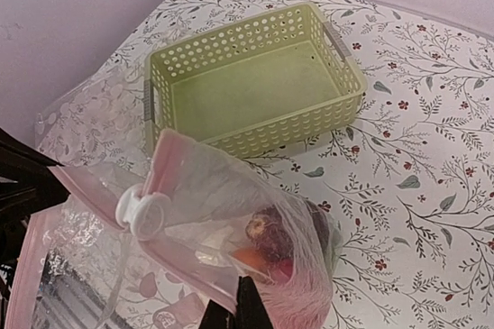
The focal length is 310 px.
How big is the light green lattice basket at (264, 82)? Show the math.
True size ~ 29.6 cm
Edge pixels: (145, 121), (351, 55)
Size in the image = sqrt((351 - 145)**2 + (121 - 55)**2) = 216 px
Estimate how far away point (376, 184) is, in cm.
36.8
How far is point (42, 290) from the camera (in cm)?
39.8
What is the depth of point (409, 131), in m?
0.390
